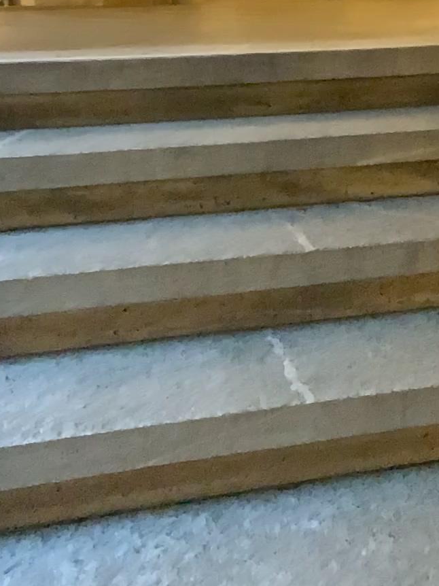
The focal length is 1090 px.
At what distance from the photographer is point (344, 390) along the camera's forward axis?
1.70 m

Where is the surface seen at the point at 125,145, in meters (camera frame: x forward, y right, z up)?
(2.17, -0.19, 0.29)

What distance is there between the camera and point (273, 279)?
1.96 metres

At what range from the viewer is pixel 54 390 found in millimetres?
1738

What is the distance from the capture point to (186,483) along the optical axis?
5.55ft

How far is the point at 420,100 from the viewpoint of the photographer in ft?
8.56

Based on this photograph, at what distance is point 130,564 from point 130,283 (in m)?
0.54

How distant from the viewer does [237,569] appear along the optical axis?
1494mm

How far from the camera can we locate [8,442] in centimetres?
156

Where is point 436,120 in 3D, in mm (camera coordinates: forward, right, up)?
(2382, 484, 384)

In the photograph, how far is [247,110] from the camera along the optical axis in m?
2.48

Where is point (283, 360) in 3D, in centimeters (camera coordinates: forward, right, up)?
(182, 11, -11)

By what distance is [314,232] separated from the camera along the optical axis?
79.3 inches
